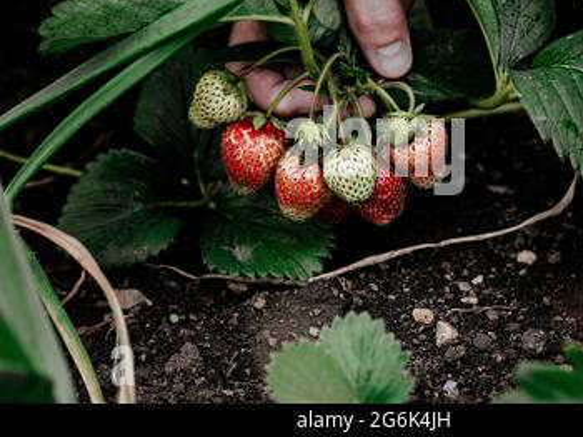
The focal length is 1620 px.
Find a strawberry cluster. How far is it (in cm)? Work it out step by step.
Location: (320, 157)
Endpoints: (190, 120), (437, 180)
Size in pixels = √((437 - 190)² + (180 - 120)²) = 254 px
Actual size ≈ 10.8 cm
Depth = focal length · actual size / size in pixels = 1620 · 10.8 / 254 = 68.9 cm
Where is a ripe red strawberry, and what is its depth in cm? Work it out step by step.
Location: (252, 154)
Endpoints: (242, 192), (267, 122)
Size in pixels = √((267 - 242)² + (192 - 122)²) = 74 px
Actual size ≈ 3.2 cm
Depth = focal length · actual size / size in pixels = 1620 · 3.2 / 74 = 70.1 cm
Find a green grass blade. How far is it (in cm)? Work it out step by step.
Location: (95, 109)
Endpoints: (7, 190), (195, 30)
Size in pixels = √((195 - 7)² + (190 - 30)²) = 247 px
Actual size ≈ 9.5 cm
Depth = focal length · actual size / size in pixels = 1620 · 9.5 / 247 = 62.3 cm
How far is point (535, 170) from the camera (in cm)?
79.5
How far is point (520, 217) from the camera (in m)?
0.762
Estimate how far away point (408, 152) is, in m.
0.683
